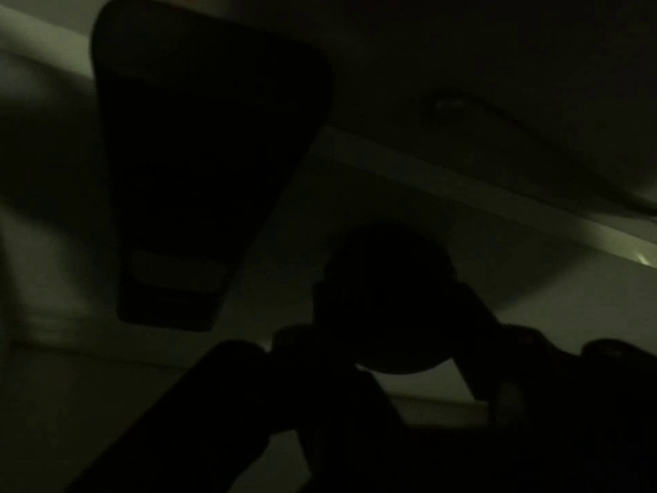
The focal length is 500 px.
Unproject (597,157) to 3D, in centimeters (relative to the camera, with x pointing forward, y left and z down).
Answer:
(17.5, -9.1, -3.0)

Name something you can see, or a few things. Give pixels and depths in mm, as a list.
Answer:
- fork [647, 206]: 192 mm

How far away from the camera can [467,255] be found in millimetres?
220

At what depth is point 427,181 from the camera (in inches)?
6.87

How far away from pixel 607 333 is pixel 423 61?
0.25 meters

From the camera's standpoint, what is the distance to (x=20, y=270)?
25.6 cm

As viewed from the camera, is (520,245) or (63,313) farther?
(63,313)

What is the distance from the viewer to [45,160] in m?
0.16

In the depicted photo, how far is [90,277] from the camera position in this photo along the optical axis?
0.866 ft

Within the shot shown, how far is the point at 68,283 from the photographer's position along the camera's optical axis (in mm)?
272

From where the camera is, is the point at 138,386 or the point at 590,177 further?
the point at 138,386

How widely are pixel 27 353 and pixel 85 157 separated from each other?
0.34 m

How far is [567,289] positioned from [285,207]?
156mm

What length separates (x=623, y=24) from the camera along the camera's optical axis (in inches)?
4.97

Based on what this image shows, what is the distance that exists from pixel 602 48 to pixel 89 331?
362 mm

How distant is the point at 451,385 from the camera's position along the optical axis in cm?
53.2

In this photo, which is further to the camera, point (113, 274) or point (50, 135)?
point (113, 274)

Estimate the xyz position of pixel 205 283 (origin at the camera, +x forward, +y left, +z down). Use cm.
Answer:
(19.1, 4.7, 1.4)
